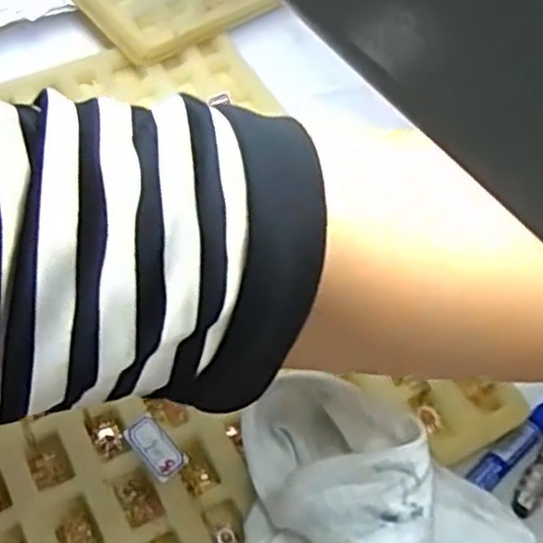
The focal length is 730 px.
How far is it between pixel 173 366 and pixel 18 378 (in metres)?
0.046

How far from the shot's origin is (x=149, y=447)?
0.942 feet

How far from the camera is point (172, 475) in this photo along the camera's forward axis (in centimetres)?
28.5

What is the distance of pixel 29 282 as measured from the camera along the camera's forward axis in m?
0.156

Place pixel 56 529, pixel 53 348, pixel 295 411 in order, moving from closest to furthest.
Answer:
pixel 53 348 < pixel 56 529 < pixel 295 411

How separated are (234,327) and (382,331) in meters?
0.040

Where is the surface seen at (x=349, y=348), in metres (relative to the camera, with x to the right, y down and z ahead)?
(0.020, 0.021, 0.218)

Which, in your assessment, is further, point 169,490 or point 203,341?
point 169,490

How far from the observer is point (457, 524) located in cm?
27.2

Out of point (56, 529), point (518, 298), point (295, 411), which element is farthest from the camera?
point (295, 411)

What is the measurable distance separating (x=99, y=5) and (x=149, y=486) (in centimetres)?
25.9

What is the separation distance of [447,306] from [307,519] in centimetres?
10.1

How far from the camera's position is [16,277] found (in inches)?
6.09

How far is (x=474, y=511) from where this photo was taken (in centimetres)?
27.5

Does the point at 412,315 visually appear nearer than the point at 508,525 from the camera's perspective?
Yes

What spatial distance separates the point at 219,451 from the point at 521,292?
0.147 metres

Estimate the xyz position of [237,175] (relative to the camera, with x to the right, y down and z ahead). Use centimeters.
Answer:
(-0.9, -2.3, 17.5)

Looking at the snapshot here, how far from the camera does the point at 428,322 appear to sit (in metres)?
0.200

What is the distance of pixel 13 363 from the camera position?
0.534ft

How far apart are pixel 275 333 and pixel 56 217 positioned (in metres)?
0.067

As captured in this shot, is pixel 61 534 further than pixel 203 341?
Yes

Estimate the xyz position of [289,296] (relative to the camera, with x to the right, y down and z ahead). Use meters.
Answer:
(0.003, 0.006, 0.187)

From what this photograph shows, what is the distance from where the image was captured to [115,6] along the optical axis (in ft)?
1.279
